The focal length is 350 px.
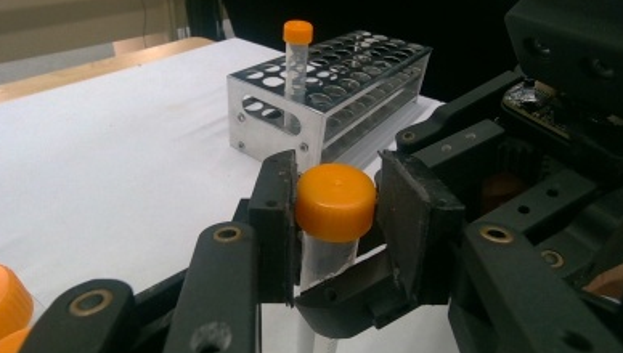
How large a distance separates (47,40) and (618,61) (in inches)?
68.72

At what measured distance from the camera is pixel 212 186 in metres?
0.293

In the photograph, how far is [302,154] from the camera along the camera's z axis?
0.293 meters

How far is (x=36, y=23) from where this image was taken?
1.282m

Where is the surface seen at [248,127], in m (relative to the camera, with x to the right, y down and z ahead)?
(-0.058, -0.045, 0.316)

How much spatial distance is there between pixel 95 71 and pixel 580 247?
0.579 m

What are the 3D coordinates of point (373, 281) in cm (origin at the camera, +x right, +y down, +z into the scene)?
(1.7, 3.0, 9.9)

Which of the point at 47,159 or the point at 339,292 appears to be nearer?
the point at 339,292

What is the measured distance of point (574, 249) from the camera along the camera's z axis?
0.293 feet

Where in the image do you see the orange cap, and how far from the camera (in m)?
(336, 201), 0.090 m

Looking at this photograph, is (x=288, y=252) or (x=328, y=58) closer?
(x=288, y=252)

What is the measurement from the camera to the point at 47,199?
26.1 centimetres

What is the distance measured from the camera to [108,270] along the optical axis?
21.8 cm

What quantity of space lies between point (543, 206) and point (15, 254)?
0.287m

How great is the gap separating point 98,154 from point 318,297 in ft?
0.966

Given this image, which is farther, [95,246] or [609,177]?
[95,246]

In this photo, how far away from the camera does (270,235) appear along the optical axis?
7.6 cm

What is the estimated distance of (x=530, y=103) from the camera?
12.4 centimetres
